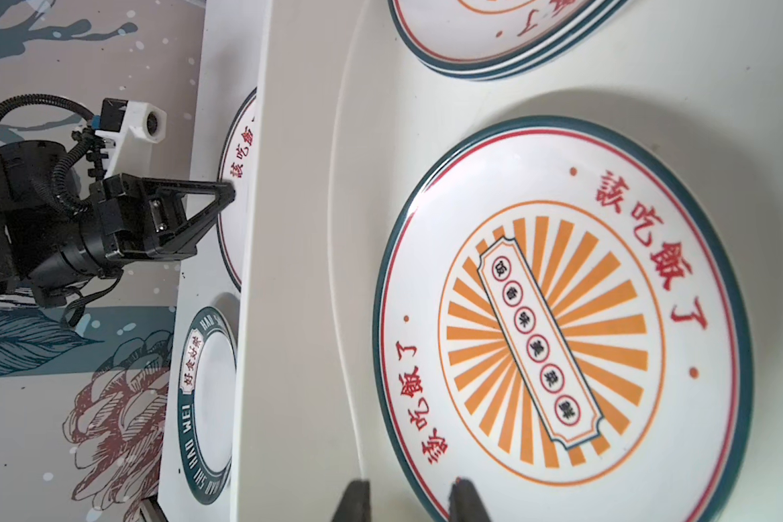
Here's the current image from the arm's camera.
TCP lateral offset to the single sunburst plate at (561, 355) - 6.4 cm right
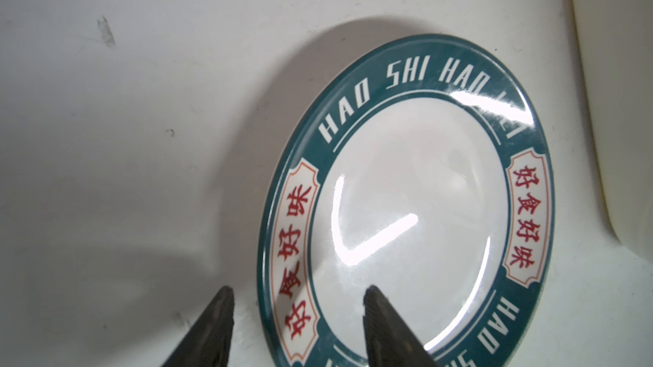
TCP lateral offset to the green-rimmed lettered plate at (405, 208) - 5.9 cm right
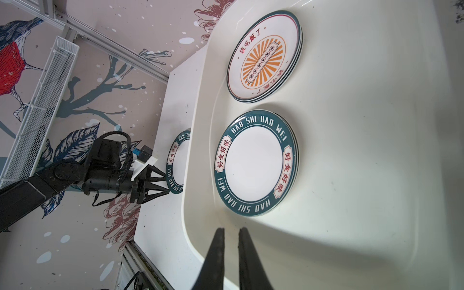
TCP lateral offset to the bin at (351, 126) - 16.4 cm right
